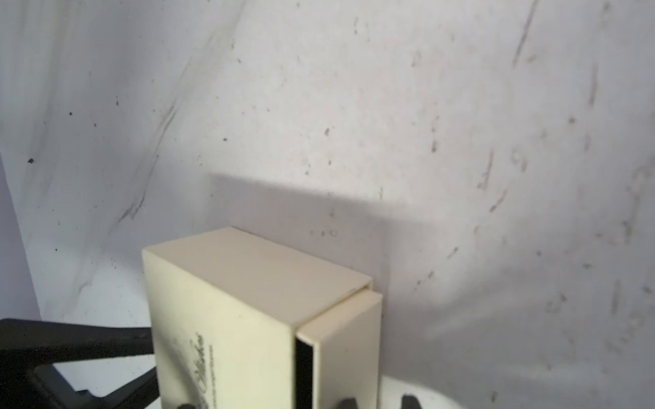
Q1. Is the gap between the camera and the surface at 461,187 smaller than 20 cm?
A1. Yes.

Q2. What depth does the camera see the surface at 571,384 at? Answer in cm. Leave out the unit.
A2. 7.4

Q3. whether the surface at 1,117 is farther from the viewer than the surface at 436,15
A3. Yes.

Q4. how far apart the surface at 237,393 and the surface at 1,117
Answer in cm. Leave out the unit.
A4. 50.7

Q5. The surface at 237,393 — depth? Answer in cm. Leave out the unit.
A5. 11.1

